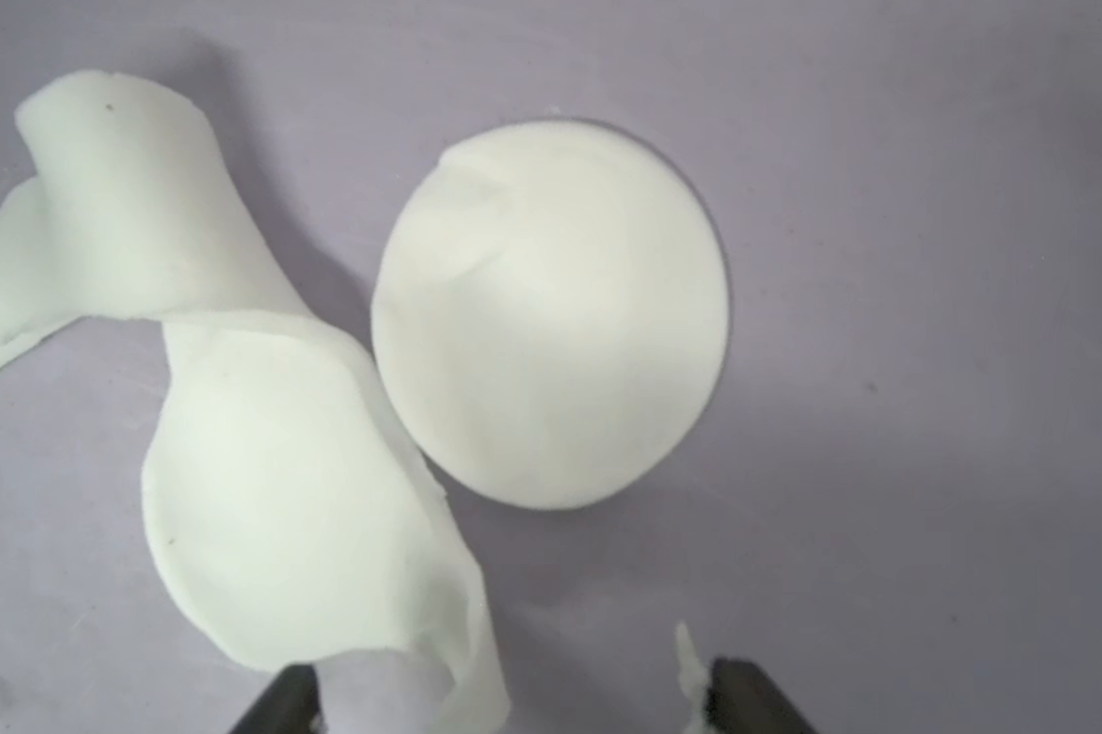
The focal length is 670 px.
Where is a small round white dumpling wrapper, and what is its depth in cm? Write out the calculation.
Location: (552, 280)
Edges: (441, 466), (661, 159)
Size in pixels = sqrt((661 - 441)**2 + (466 - 159)**2) = 378 px
Real size ~ 6.6 cm
Depth = focal length * real size / size in pixels = 670 * 6.6 / 378 = 11.7 cm
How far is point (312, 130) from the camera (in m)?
0.132
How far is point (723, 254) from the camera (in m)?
0.116
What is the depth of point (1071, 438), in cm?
10.7
